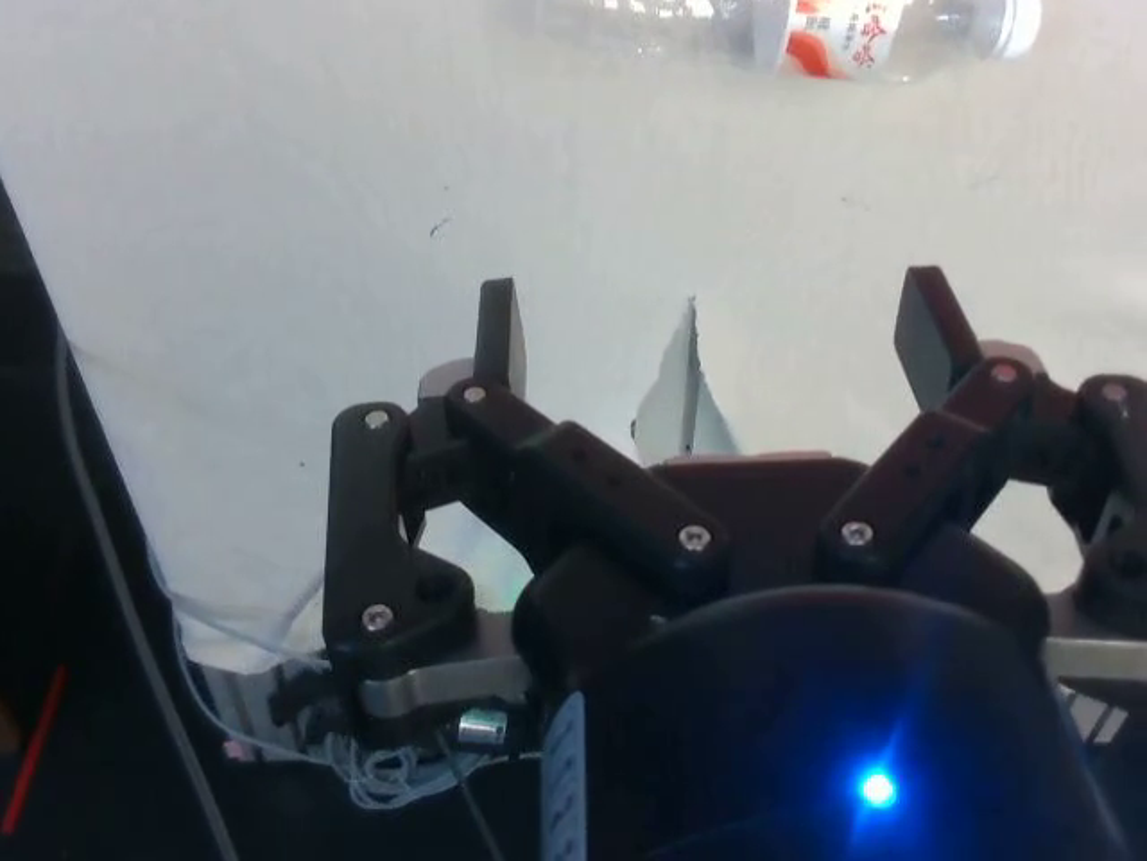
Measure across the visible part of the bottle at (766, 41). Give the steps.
True size ~ 21.1 cm
Edge pixels: (579, 41), (1034, 41)
Size in the image = 1034 - 579 = 455 px
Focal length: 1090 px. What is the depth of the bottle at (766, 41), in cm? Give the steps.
Distance = focal length * true size / size in the image = 1090 * 21.1 / 455 = 50.5 cm
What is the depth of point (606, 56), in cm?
54.5
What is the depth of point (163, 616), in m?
0.885
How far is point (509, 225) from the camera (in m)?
0.611
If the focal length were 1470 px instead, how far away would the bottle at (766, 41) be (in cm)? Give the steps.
Distance = focal length * true size / size in the image = 1470 * 21.1 / 455 = 68.2 cm
